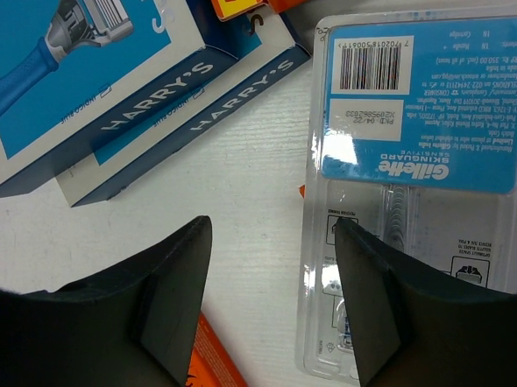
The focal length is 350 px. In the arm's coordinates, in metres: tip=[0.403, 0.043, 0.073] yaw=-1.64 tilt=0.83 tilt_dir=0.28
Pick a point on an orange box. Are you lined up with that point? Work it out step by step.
Orange box: at (214, 369)
Where the gripper would land if it went straight down: (298, 200)
Gap right in the picture ≈ -0.058 m
Gap up in the picture ≈ -0.119 m
Picture right, in the arm's axes = (cos(yaw), sin(yaw)) = (cos(-1.64), sin(-1.64)) = (-0.069, -0.998)
Picture up, in the arm's axes = (-sin(yaw), cos(yaw)) = (0.998, -0.069)
Move = gap right × picture right + gap up × picture up = -0.058 × (-0.069, -0.998) + (-0.119) × (0.998, -0.069) = (-0.115, 0.066) m
Goal = tip + move = (0.403, 0.043) + (-0.115, 0.066) = (0.288, 0.109) m
Length of the move = √((-0.115)² + 0.066²) = 0.133 m
Lined up (within 0.02 m)? 0.133 ≥ 0.02, so no
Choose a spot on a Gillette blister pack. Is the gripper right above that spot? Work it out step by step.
Gillette blister pack: at (426, 115)
Where the gripper would land if it went straight down: (298, 200)
Gap right in the picture ≈ 0.064 m
Gap up in the picture ≈ 0.046 m
Picture right, in the arm's axes = (cos(yaw), sin(yaw)) = (cos(-1.64), sin(-1.64)) = (-0.069, -0.998)
Picture up, in the arm's axes = (-sin(yaw), cos(yaw)) = (0.998, -0.069)
Move = gap right × picture right + gap up × picture up = 0.064 × (-0.069, -0.998) + 0.046 × (0.998, -0.069) = (0.041, -0.067) m
Goal = tip + move = (0.403, 0.043) + (0.041, -0.067) = (0.444, -0.024) m
Length of the move = √(0.041² + (-0.067)²) = 0.079 m
Lined up (within 0.02 m)? 0.079 ≥ 0.02, so no
